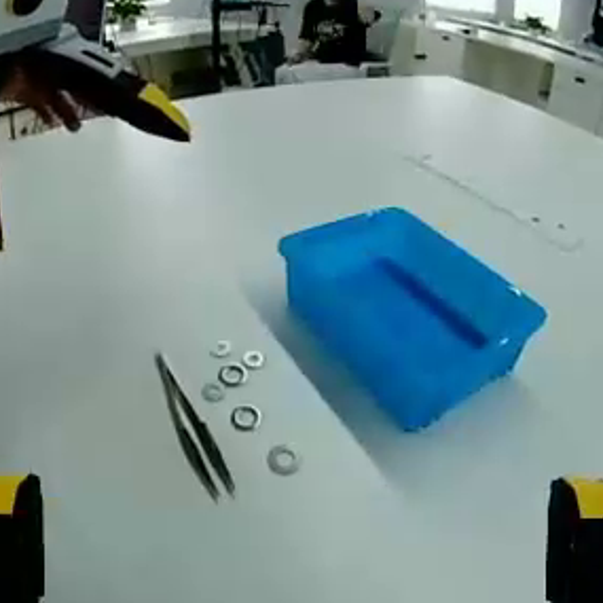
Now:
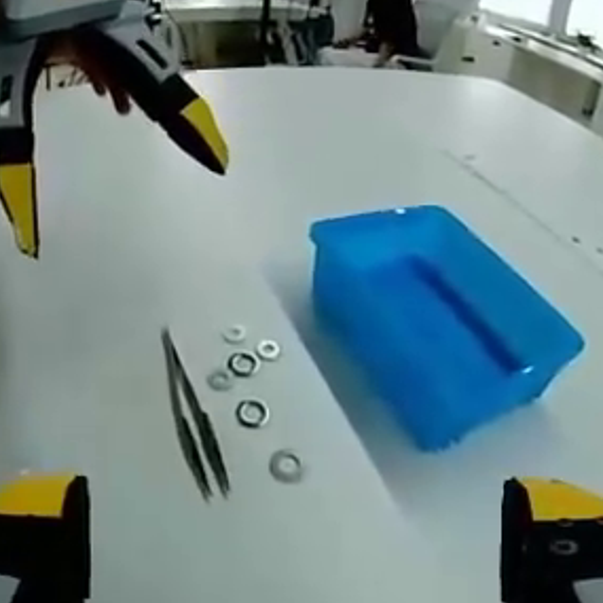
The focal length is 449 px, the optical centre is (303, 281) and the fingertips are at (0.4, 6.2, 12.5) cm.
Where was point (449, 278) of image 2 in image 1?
[416, 273]
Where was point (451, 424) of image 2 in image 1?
[430, 404]
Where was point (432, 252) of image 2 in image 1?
[397, 252]
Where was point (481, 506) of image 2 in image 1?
[467, 479]
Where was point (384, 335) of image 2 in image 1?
[356, 331]
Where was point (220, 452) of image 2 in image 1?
[221, 455]
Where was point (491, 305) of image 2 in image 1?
[457, 293]
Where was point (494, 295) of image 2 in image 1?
[457, 283]
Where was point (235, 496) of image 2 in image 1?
[240, 493]
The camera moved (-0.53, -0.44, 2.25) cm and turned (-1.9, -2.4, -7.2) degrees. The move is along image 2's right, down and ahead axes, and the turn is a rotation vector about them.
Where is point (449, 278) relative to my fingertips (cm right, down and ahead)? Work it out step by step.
Match in image 1: (416, 273)
Lens distortion: too large to triangulate
Depth ≈ 34.3 cm
Right of the camera ≈ 11.6 cm
Down from the camera ≈ -0.3 cm
From the fingertips = (right, down, depth) - fingertips = (11.6, -0.3, 34.3) - (0.4, 6.2, 12.5) = (11.2, -6.5, 21.8) cm
Would the fingertips close on that exact spot? no
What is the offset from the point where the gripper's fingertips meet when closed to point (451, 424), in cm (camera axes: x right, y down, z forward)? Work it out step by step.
Match in image 1: (430, 404)
Lens distortion: too large to triangulate
Depth ≈ 20.7 cm
Right of the camera ≈ 7.4 cm
Down from the camera ≈ 7.1 cm
From the fingertips = (right, down, depth) - fingertips = (7.4, 7.1, 20.7) - (0.4, 6.2, 12.5) = (7.0, 0.9, 8.2) cm
Would the fingertips close on that exact spot? no
